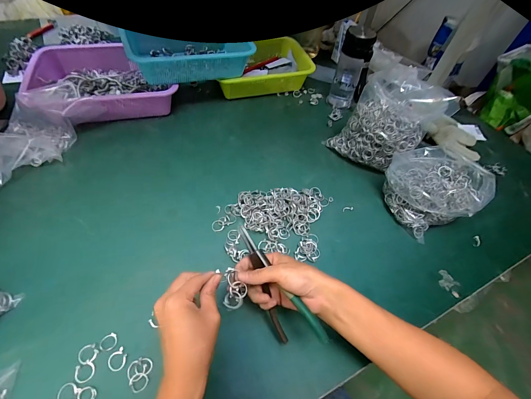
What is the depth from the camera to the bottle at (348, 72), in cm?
66.2
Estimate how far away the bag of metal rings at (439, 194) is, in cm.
51.3
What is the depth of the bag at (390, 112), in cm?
57.0
